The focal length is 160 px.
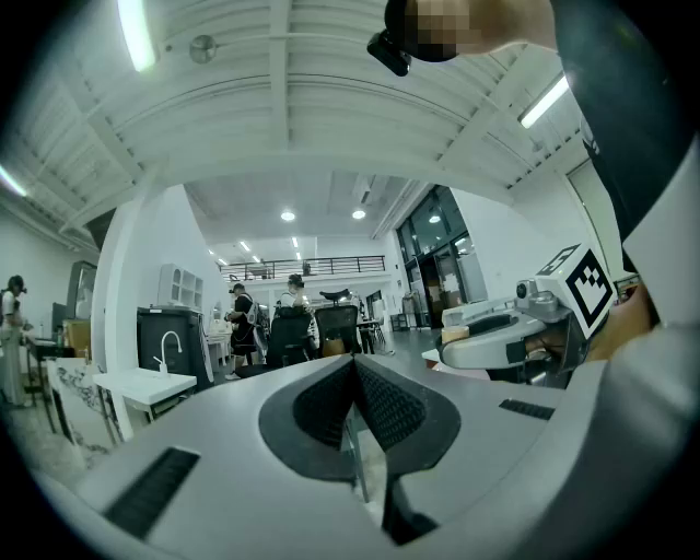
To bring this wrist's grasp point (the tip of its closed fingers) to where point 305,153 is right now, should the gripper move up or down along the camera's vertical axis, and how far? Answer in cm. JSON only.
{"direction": "up", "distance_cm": 119.9}

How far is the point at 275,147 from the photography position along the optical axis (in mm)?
1214

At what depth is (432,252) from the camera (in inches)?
195.64

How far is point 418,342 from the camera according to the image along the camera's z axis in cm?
389.5

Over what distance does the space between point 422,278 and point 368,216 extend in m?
3.60

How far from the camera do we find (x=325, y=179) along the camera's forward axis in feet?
16.73

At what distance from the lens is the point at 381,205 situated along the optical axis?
6.37 m

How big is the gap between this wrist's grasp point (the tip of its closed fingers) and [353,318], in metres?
1.88

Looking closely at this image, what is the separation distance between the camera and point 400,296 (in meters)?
6.55

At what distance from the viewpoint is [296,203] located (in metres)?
5.92

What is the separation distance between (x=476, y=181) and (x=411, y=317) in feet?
17.22

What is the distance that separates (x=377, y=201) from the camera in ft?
20.15

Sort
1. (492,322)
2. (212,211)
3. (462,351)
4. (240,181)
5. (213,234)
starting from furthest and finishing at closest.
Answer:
1. (213,234)
2. (212,211)
3. (240,181)
4. (492,322)
5. (462,351)

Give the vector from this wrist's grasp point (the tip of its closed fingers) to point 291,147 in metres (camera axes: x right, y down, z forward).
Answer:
(-0.569, -1.272, 1.140)

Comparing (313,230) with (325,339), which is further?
(313,230)

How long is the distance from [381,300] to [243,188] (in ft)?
23.05

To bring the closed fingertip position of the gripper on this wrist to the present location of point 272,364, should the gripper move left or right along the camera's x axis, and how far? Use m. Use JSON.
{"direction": "left", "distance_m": 0.842}

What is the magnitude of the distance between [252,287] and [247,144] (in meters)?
5.57

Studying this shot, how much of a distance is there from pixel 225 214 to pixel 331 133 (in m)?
6.58

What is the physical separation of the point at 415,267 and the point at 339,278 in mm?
3008

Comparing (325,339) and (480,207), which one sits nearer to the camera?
(325,339)

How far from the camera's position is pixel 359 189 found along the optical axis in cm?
519.6

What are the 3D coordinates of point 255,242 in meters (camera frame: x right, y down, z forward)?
(-4.377, -1.583, 6.779)

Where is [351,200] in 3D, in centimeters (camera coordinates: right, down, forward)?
(0.7, -303.5, 617.0)

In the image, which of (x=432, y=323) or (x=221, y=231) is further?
(x=221, y=231)

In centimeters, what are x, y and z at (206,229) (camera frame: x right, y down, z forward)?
(-645.7, -212.9, 573.3)

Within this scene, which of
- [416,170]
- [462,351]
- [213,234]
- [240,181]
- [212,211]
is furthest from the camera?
[213,234]
